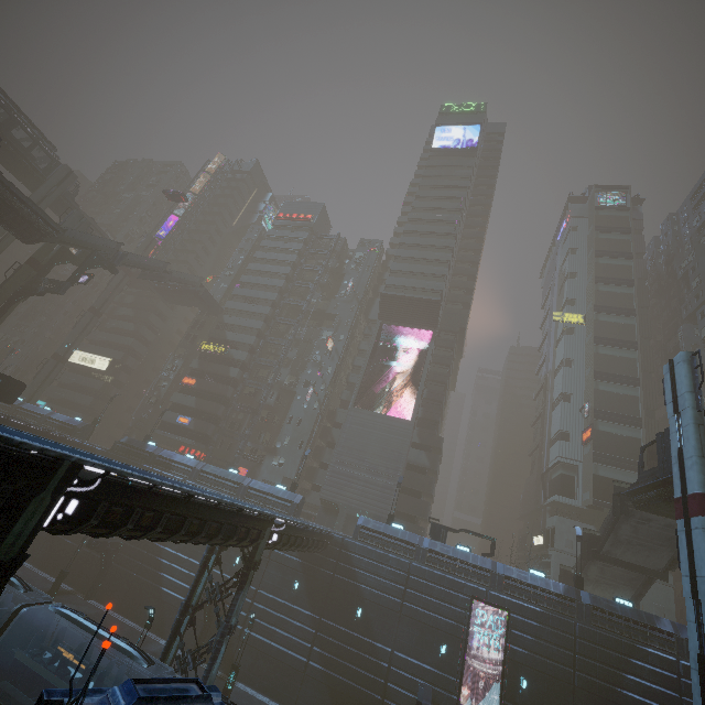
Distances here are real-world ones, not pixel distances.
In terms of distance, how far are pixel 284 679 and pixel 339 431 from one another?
27.7m

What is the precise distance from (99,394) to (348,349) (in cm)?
4430

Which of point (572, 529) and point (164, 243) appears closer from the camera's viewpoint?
point (572, 529)

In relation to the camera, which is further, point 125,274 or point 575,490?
point 125,274

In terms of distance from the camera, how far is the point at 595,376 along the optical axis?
1980 inches

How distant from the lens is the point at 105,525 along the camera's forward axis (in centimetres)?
1055

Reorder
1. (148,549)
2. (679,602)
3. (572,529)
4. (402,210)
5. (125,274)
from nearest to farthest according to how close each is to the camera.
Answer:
(148,549), (572,529), (679,602), (125,274), (402,210)

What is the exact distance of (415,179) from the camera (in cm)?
7612

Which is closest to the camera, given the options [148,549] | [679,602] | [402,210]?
[148,549]

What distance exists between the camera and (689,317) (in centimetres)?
5900

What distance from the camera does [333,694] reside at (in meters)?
26.0

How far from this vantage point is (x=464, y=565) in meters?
28.7

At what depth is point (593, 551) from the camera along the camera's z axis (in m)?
29.9

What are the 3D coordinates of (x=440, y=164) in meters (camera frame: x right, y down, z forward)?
(16.74, -35.90, 67.38)

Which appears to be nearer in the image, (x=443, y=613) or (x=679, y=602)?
(x=443, y=613)

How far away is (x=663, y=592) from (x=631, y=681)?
23716mm

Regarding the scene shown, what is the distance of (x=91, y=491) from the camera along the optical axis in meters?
9.35

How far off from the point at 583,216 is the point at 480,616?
72.2 metres

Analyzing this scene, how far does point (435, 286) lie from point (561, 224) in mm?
45397

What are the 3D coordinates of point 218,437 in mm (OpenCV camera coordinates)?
(-19245, 12276, 50688)

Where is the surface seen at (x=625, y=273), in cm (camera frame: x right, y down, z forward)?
(4476, -1293, 5788)

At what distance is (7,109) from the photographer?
45188mm

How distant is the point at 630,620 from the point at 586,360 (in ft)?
122
